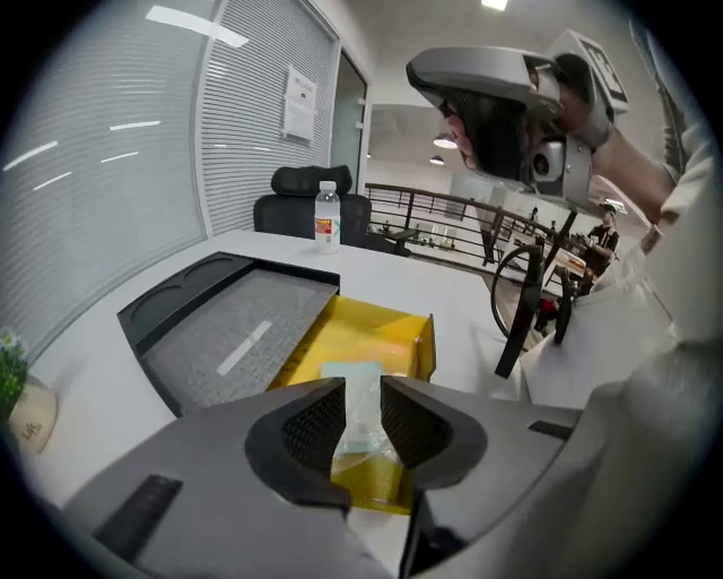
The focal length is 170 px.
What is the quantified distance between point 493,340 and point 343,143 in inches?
100.20

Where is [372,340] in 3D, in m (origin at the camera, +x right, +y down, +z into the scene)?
(0.011, 0.069, 0.224)

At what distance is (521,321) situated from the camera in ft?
0.525

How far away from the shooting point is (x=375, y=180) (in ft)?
12.086

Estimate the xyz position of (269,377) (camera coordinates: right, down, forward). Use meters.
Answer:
(-0.074, 0.068, 0.114)

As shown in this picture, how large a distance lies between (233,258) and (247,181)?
79.5 centimetres

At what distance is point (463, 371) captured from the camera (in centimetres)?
19.4

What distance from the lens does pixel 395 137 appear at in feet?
10.142

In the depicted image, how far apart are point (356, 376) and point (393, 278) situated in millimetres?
248

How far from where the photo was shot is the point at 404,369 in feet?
0.631

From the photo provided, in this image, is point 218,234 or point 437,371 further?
point 218,234

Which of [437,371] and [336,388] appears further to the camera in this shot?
[437,371]

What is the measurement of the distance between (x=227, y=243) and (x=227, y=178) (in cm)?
39.0

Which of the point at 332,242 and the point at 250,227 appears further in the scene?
the point at 250,227

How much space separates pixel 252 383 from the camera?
0.106 metres

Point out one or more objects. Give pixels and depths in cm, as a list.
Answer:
- drawer floor (373, 334): 23.4 cm

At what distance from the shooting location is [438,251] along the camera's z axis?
2.728 m

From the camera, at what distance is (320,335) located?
22.3cm
